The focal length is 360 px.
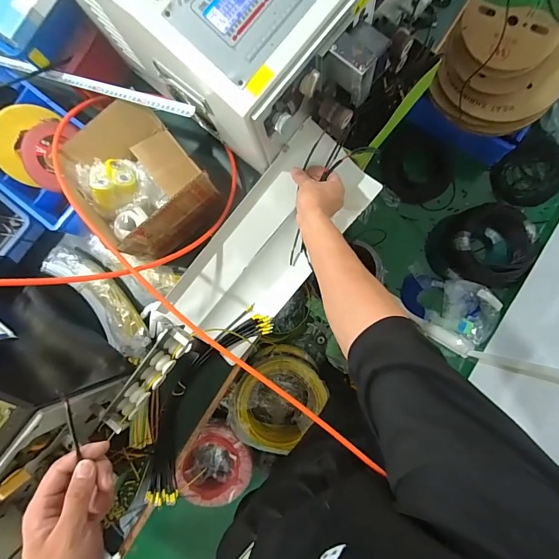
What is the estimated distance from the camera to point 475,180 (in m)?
1.39

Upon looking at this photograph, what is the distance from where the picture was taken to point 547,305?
3.391 ft

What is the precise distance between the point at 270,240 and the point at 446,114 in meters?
1.00

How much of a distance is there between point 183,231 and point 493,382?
101.4 centimetres

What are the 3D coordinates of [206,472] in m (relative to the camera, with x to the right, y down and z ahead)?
(-0.282, 0.749, 1.372)

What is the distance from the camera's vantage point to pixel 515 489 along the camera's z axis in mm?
208

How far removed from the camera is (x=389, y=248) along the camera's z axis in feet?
4.67

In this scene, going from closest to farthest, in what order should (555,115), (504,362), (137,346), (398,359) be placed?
1. (398,359)
2. (137,346)
3. (504,362)
4. (555,115)

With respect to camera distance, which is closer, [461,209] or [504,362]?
[504,362]

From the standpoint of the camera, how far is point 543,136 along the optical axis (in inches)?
52.27

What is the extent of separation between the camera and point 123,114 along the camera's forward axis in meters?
0.62

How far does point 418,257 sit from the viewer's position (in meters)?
1.40

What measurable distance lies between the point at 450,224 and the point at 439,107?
0.43 metres

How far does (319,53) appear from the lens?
501mm

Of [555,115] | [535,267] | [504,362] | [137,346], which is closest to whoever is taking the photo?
[137,346]

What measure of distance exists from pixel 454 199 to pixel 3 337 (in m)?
1.46

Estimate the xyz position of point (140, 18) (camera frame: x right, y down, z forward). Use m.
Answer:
(-0.175, -0.329, 0.459)

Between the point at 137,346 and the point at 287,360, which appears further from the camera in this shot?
the point at 287,360

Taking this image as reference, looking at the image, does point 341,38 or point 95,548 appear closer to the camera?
point 95,548

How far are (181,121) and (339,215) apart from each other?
1.248 feet

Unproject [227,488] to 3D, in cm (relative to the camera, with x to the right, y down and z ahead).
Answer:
(-19.9, 81.1, 136.7)

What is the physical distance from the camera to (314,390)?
48.38 inches

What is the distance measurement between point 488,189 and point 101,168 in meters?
1.39
